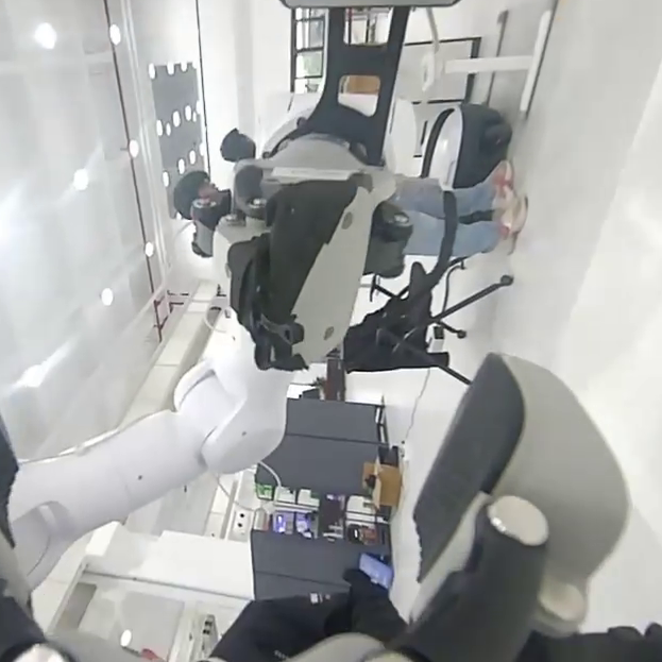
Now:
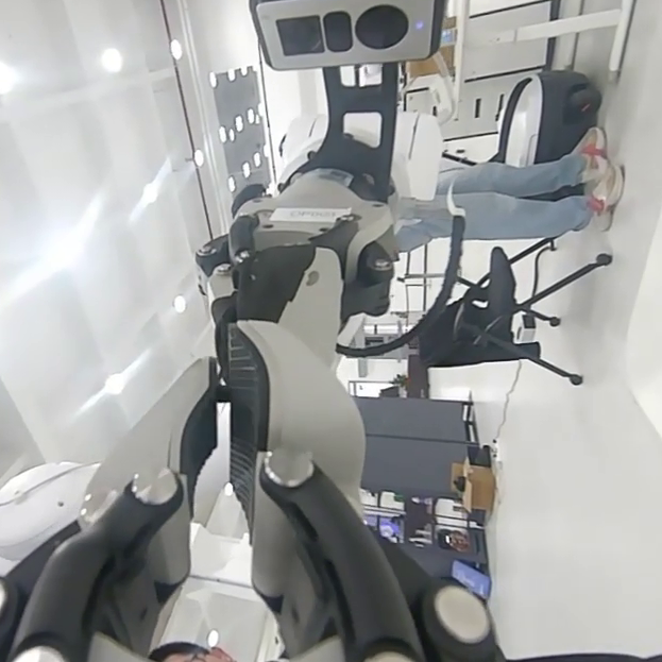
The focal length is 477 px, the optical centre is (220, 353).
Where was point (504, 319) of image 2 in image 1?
[420, 329]
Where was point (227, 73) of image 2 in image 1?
[167, 67]
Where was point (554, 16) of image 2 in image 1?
[474, 54]
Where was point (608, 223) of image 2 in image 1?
[511, 248]
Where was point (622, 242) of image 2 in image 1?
[522, 266]
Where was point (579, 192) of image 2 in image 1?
[488, 218]
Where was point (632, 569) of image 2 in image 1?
hidden
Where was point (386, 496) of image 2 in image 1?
[303, 493]
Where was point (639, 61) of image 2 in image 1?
[545, 104]
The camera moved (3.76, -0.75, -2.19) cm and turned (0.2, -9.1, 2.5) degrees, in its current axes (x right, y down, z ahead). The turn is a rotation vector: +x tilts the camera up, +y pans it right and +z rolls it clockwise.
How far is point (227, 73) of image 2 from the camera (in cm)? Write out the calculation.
Same point in image 1: (167, 67)
Lens distortion: small
Corrected for the turn = (167, 67) rotated by (-0.2, 9.1, -2.5) degrees = (231, 72)
Parallax in x = 231 - 227 = 4 px, too small to triangulate
Depth ≈ 597.7 cm
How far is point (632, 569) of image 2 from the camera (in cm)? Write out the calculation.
Same point in image 1: hidden, so can't triangulate
Depth ≈ 187.6 cm
